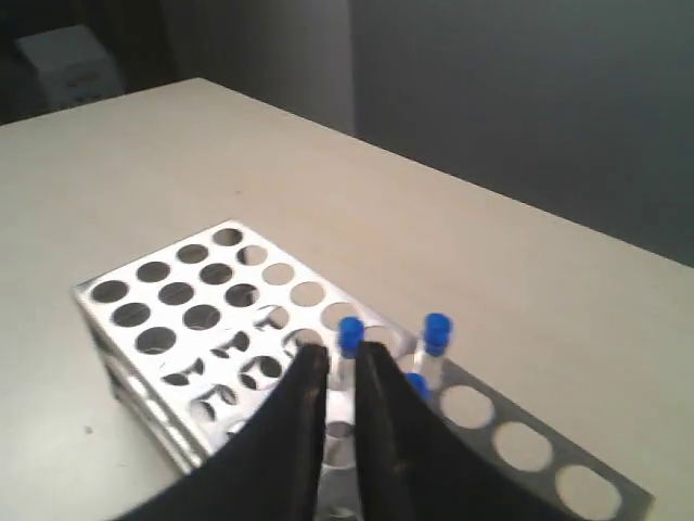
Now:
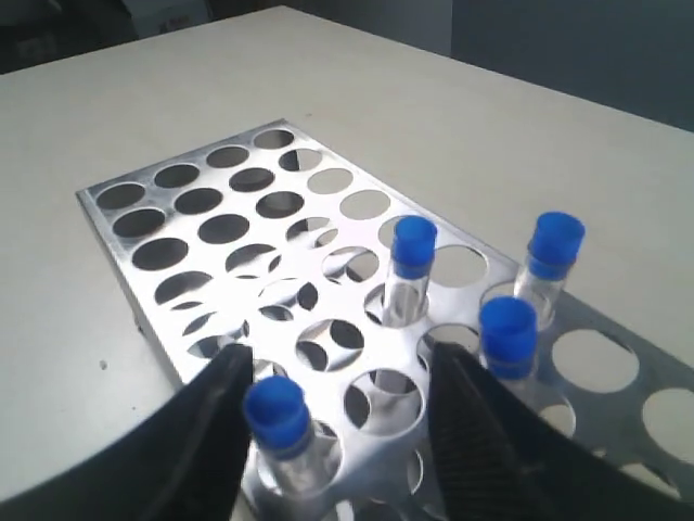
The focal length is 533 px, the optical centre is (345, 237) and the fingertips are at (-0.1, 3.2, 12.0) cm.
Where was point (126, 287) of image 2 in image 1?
[130, 368]
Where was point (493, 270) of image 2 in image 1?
[402, 345]
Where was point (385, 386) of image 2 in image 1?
[333, 434]
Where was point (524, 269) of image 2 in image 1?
[420, 344]
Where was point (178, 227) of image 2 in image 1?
[165, 317]
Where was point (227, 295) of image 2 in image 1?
[215, 372]
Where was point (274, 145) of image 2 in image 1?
[229, 243]
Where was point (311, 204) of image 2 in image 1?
[267, 294]
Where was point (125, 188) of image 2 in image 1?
[111, 284]
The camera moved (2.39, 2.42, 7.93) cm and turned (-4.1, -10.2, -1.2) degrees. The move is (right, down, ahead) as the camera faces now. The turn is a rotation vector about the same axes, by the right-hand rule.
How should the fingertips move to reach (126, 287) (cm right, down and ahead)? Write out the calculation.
Same point in image 1: (130, 368)
Lens distortion: small
With the camera's turn undone = (130, 368) rotated by (4.1, 10.2, 1.2) degrees = (234, 319)
Parallax in x = 234 - 126 = 108 px
Pixels from centre = 234 - 345 = -111 px
Depth = (focal length × move right - pixels from centre × move ahead) / parallax = (533 × 2.39 - (-111) × 7.93) / 108 = (1273.87 - (-880.23)) / 108 = 2154.1 / 108 = 19.9 cm
Right of the camera = (x - centre x) × depth / focal length = (126 - 345) × 19.9 / 533 = -8.2 cm
Down from the camera = (y - centre y) × depth / focal length = (287 - 237) × 19.9 / 533 = 1.9 cm
From the fingertips = (right, down, depth) - fingertips = (-8.2, 1.9, 19.9) - (-0.1, 3.2, 12.0) = (-8.1, -1.3, 7.9) cm
Between the fingers? no
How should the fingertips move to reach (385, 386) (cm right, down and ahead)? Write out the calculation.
Same point in image 1: (333, 434)
Lens distortion: small
With the camera's turn undone = (333, 434) rotated by (4.1, 10.2, 1.2) degrees = (424, 394)
Parallax in x = 424 - 385 = 39 px
Pixels from centre = 424 - 345 = 79 px
Depth = (focal length × move right - pixels from centre × move ahead) / parallax = (533 × 2.39 - 79 × 7.93) / 39 = (1273.87 - 626.47) / 39 = 647.4 / 39 = 16.6 cm
Right of the camera = (x - centre x) × depth / focal length = (385 - 345) × 16.6 / 533 = 1.2 cm
Down from the camera = (y - centre y) × depth / focal length = (386 - 237) × 16.6 / 533 = 4.6 cm
From the fingertips = (right, down, depth) - fingertips = (1.2, 4.6, 16.6) - (-0.1, 3.2, 12.0) = (1.3, 1.4, 4.6) cm
Between the fingers? no
